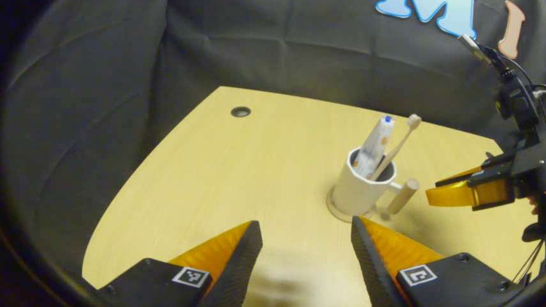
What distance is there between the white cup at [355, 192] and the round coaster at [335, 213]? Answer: It comes to 8.5 cm.
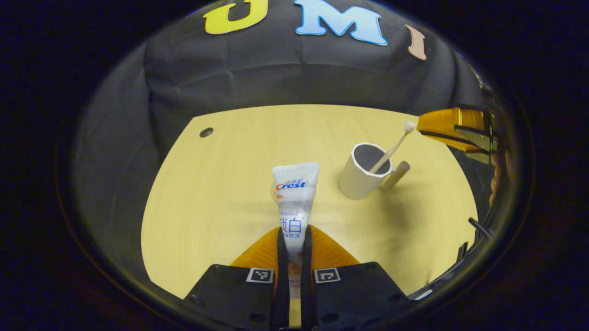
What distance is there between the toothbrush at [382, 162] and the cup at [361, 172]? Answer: It comes to 4.6 cm.
